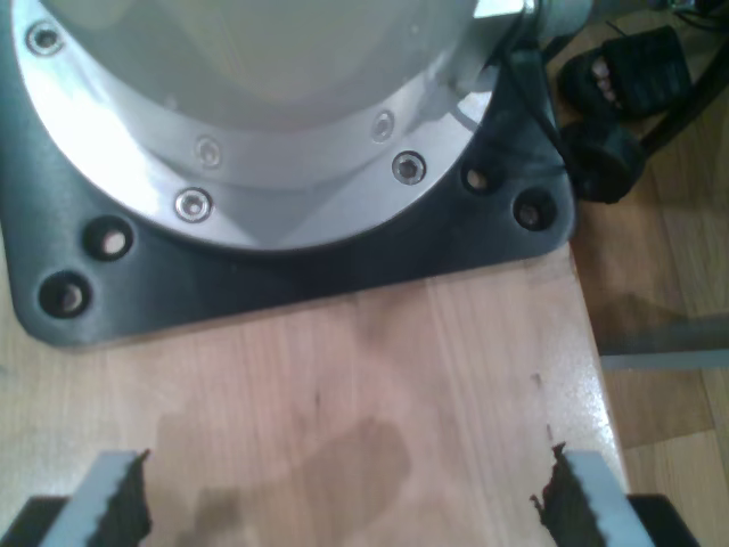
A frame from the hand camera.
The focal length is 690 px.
(1) What's the depth of the point at x=271, y=62 in this frame in inches? Just the number.
Solution: 3.2
(2) From the point at x=382, y=24, how far is the point at x=250, y=132 in inches? Just the number.
Solution: 1.3
(3) How far off is the point at x=250, y=132 from whoever took this picture in inches? Just the number.
Solution: 4.1
(4) Tell me the distance from the viewpoint to the point at x=11, y=343. Answer in inches. Just the number.
Solution: 6.8
(5) How far is the point at x=382, y=24 from where the picture was taken in inches? Just the number.
Solution: 3.1
